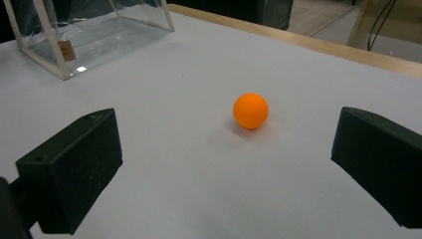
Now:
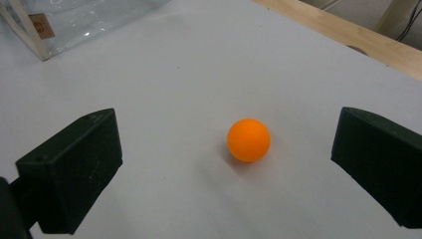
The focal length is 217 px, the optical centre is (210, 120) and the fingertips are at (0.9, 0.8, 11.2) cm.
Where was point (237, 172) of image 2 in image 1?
[244, 139]
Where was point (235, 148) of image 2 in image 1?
[240, 115]
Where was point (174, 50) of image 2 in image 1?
[177, 64]
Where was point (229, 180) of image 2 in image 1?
[237, 146]
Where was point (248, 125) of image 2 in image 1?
[249, 96]
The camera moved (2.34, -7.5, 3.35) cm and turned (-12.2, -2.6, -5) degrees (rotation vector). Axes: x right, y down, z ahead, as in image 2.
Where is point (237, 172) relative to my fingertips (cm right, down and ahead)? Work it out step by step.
In image 1: (244, 139)
Lens distortion: small
Corrected for the turn = (244, 139) rotated by (12.2, 2.6, 5) degrees = (255, 96)
Shift in y = 96 - 172 = -76 px
Pixels from centre = 96 - 120 = -24 px
Depth = (focal length * move down - pixels from centre * move ahead) / shift = (217 * (-7.5) - (-24) * 3.35) / (-76) = (-1627.5 - (-80.4)) / (-76) = -1547.1 / (-76) = 20.4 cm
Right of the camera = (x - centre x) * depth / focal length = (237 - 210) * 20.4 / 217 = 2.5 cm
Down from the camera = (y - centre y) * depth / focal length = (172 - 120) * 20.4 / 217 = 4.9 cm
From the fingertips = (right, down, depth) - fingertips = (2.5, 4.9, 20.4) - (0.9, 0.8, 11.2) = (1.6, 4.1, 9.2) cm
Would closing now pinch that exact spot? no
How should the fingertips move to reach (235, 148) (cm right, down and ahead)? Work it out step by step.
In image 1: (240, 115)
Lens distortion: small
Corrected for the turn = (240, 115) rotated by (12.2, 2.6, 5) degrees = (253, 71)
Shift in y = 71 - 148 = -77 px
Pixels from centre = 71 - 120 = -49 px
Depth = (focal length * move down - pixels from centre * move ahead) / shift = (217 * (-7.5) - (-49) * 3.35) / (-77) = (-1627.5 - (-164.15)) / (-77) = -1463.35 / (-77) = 19.0 cm
Right of the camera = (x - centre x) * depth / focal length = (235 - 210) * 19.0 / 217 = 2.2 cm
Down from the camera = (y - centre y) * depth / focal length = (148 - 120) * 19.0 / 217 = 2.5 cm
From the fingertips = (right, down, depth) - fingertips = (2.2, 2.5, 19.0) - (0.9, 0.8, 11.2) = (1.3, 1.7, 7.8) cm
Would closing now pinch that exact spot? no
